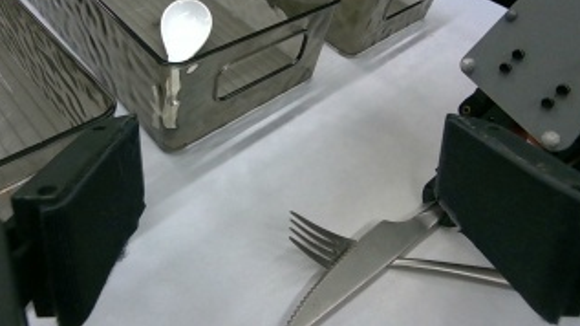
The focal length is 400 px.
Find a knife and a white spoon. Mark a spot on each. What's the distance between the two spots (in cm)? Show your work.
Knife: at (390, 240), depth ~ 23.1 cm
White spoon: at (185, 21), depth ~ 33.5 cm
Offset in the image plane ~ 20.5 cm
Depth offset = 33.5 - 23.1 = 10.4 cm
Total distance = sqrt(offset in the image plane**2 + depth offset**2) = sqrt(20.5**2 + 10.4**2) = 23.0 cm
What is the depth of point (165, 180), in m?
0.25
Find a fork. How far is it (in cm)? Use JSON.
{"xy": [321, 242], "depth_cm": 22.9}
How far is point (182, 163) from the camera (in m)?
0.26
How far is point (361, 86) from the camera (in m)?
0.34
